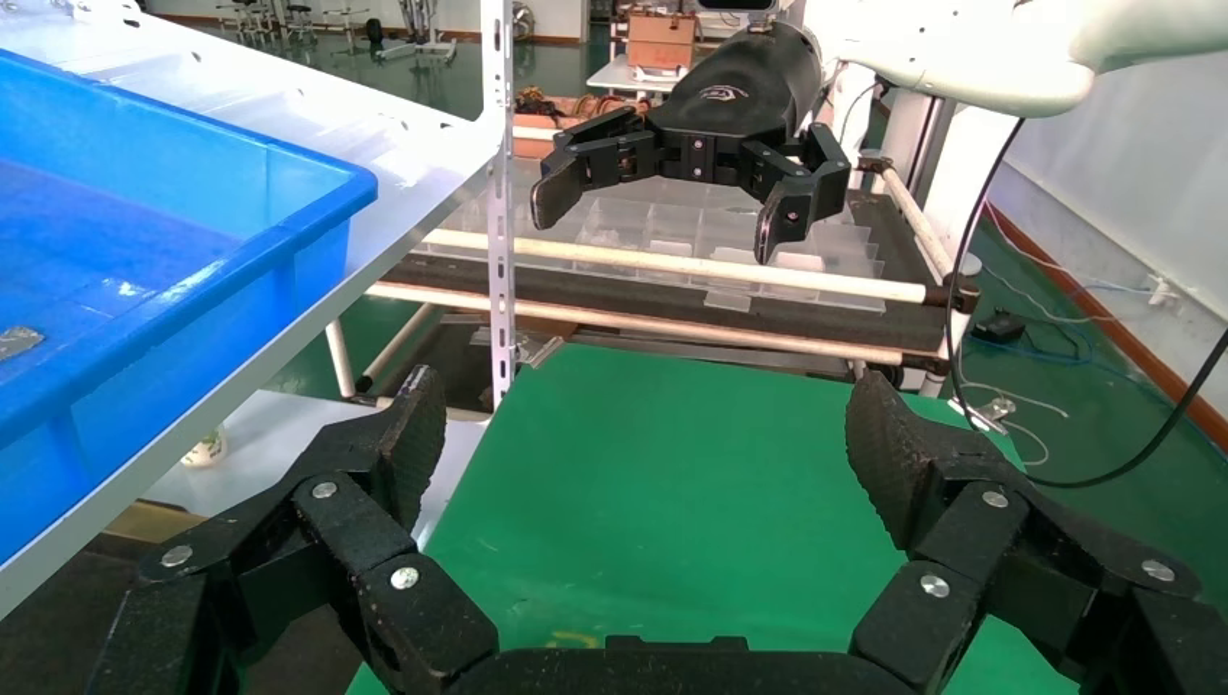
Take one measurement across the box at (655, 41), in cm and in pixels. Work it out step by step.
True size ≈ 31.4 cm
Edges: (629, 40), (693, 43)
Size in the image = sqrt((693 - 629)^2 + (43 - 40)^2) = 64 px
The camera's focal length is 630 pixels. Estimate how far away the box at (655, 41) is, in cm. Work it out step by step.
Depth = focal length * true size / size in the image = 630 * 31.4 / 64 = 309.1 cm
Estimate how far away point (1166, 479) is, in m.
1.886
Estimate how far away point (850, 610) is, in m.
0.533
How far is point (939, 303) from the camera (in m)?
0.957
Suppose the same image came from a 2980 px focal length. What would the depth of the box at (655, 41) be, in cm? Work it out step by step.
Depth = focal length * true size / size in the image = 2980 * 31.4 / 64 = 1462.1 cm
